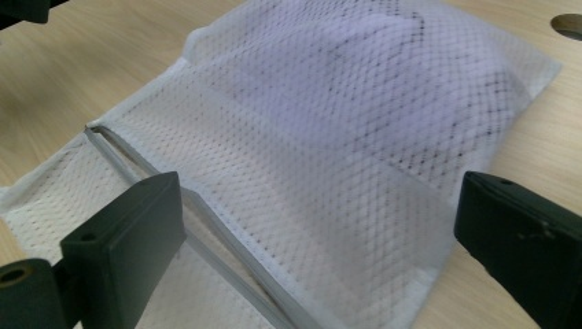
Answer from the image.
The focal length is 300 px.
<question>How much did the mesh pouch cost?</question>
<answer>I can't tell the price of the pouch from a photo.</answer>
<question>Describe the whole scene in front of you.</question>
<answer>A white, semi-transparent mesh pouch with a grey strip across it lies on a light wood-grain surface. Something pale purple shows faintly through the mesh. The dark fingers of my gripper are on the left and right sides of the view.</answer>
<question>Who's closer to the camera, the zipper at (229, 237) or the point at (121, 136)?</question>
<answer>The zipper at (229, 237).</answer>
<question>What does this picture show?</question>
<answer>It shows a white mesh pouch with something pale purple inside, lying on a light wooden surface between my dark gripper fingers.</answer>
